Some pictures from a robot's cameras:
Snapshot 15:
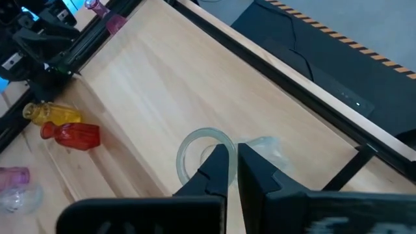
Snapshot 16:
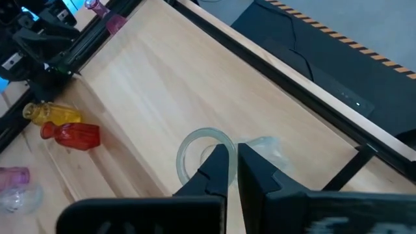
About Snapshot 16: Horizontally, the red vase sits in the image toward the left.
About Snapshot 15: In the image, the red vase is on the left.
